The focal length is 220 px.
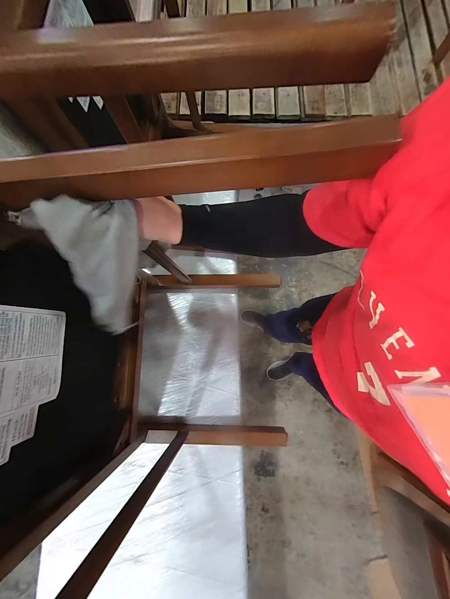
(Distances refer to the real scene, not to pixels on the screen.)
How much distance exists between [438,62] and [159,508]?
6.542ft

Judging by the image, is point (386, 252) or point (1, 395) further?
point (1, 395)

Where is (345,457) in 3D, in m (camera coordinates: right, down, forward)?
(0.673, 0.880, 1.208)

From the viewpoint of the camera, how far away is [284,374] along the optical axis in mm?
1265

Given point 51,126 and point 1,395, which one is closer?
point 1,395

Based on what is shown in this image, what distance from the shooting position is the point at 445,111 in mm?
148

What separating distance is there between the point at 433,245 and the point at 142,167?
234 mm

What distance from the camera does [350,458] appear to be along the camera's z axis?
1204 mm

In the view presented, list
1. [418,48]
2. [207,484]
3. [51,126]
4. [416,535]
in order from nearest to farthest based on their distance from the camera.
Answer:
[51,126]
[207,484]
[416,535]
[418,48]

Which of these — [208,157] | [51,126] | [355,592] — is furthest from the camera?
[355,592]

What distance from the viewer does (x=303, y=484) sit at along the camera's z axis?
118.6 centimetres

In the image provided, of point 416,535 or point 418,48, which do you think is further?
point 418,48

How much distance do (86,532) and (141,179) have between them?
2.690 ft

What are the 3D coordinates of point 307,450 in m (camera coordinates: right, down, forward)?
(0.462, 0.847, 1.213)

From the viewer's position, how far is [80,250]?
23.5 centimetres

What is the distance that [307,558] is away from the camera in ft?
3.719

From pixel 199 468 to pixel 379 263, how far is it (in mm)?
646

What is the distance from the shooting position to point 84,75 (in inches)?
9.09

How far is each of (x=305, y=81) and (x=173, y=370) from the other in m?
0.624

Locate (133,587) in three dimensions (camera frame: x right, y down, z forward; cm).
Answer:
(-22.3, 69.7, 52.5)

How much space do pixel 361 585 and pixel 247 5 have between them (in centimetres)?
298.3

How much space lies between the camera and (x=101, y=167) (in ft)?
0.610

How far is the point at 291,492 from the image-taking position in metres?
1.182
